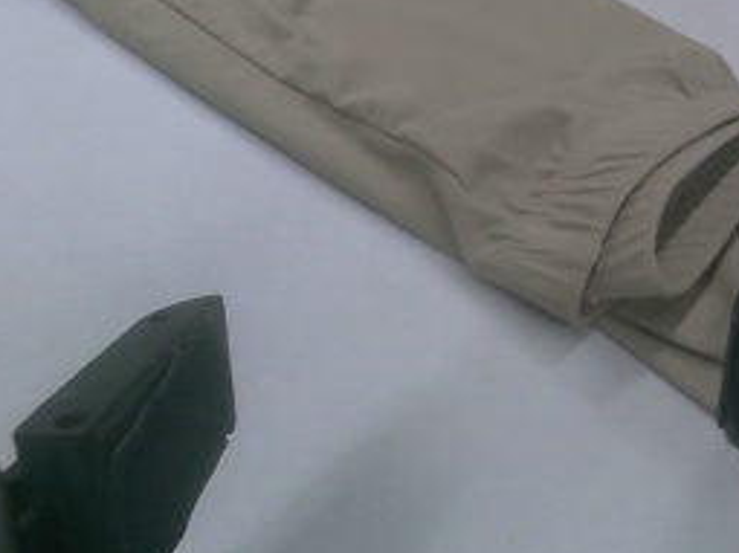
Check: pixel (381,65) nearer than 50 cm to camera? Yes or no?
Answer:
yes
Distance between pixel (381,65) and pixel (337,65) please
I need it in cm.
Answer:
Close to 1.6 cm.
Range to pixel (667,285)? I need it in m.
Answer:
Roughly 0.154 m from the viewpoint.
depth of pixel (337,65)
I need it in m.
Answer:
Pixel (337,65) sits about 0.229 m away.
